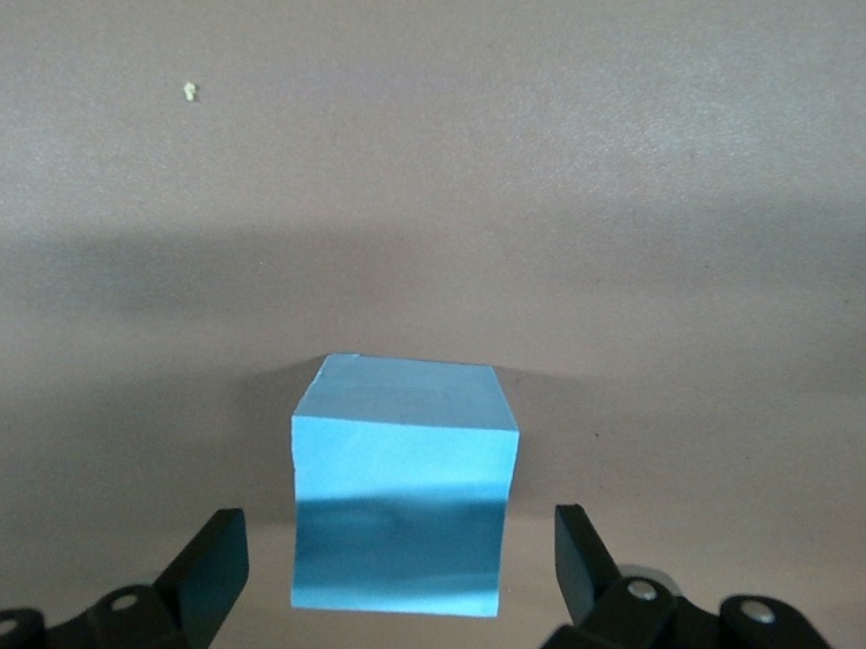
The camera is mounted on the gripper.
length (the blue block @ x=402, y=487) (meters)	0.08
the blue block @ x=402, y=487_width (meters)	0.06
